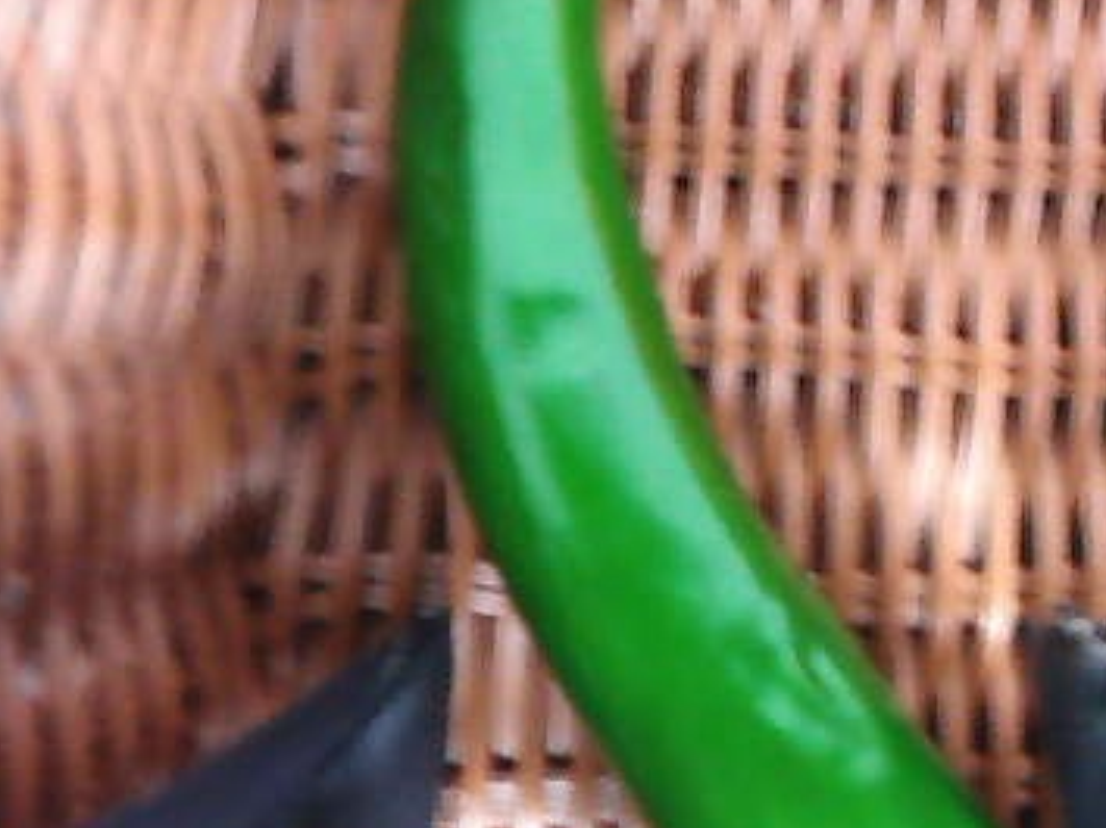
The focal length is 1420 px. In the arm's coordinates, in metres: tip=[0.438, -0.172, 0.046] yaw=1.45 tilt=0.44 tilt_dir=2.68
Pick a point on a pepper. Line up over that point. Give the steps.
Pepper: pixel (632, 557)
Where the gripper would land: (760, 712)
Error right in the image ≈ -0.012 m
Error up in the image ≈ 0.014 m
Image right, in the arm's axes = (cos(yaw), sin(yaw)) = (cos(1.45), sin(1.45)) = (0.121, 0.993)
Image up, in the arm's axes = (-sin(yaw), cos(yaw)) = (-0.993, 0.121)
Move = error right × image right + error up × image up = -0.012 × (0.121, 0.993) + 0.014 × (-0.993, 0.121) = (-0.015, -0.010) m
New position = tip + move = (0.438, -0.172) + (-0.015, -0.010) = (0.423, -0.182) m
Length of the move = √((-0.015)² + (-0.010)²) = 0.018 m
Lined up before the move (within 0.02 m)? 0.018 < 0.02, so yes
